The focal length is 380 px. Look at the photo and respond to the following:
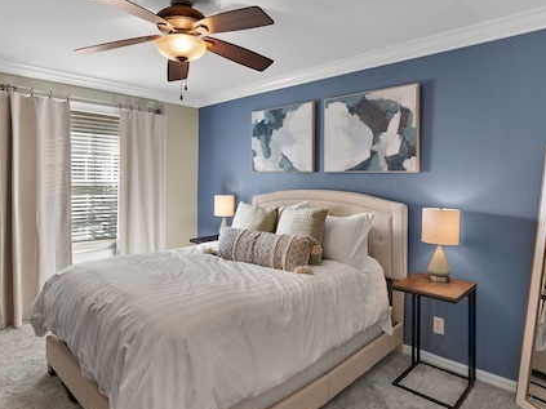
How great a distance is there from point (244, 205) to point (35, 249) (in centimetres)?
210

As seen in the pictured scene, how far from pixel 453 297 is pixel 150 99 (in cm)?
380

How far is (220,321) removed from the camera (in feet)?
5.94

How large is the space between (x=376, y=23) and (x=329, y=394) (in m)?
2.49

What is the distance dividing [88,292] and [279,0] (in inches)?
83.0

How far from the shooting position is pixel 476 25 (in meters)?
2.73

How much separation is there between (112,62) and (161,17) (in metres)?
1.60

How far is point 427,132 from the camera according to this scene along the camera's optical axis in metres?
3.13

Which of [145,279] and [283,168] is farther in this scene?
[283,168]

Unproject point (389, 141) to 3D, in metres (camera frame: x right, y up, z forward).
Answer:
(0.98, 0.55, 3.28)

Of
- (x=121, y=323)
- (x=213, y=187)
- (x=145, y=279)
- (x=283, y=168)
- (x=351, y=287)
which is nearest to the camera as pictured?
(x=121, y=323)

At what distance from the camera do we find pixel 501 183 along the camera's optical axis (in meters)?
2.81

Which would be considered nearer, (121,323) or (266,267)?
(121,323)

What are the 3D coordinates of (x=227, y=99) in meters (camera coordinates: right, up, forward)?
(-0.58, 1.33, 4.65)

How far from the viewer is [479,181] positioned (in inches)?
114

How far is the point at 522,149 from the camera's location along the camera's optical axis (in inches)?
107

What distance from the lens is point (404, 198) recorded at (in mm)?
3271

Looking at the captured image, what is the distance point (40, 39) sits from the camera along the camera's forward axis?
2758 millimetres

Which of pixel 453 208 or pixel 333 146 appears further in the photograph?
pixel 333 146

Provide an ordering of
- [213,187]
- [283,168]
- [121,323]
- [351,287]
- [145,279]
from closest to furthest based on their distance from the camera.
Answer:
[121,323] < [145,279] < [351,287] < [283,168] < [213,187]

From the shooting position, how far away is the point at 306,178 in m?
3.91

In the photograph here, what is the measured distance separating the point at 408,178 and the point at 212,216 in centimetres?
263

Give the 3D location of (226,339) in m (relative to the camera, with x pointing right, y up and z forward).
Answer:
(-0.23, -0.63, 1.79)
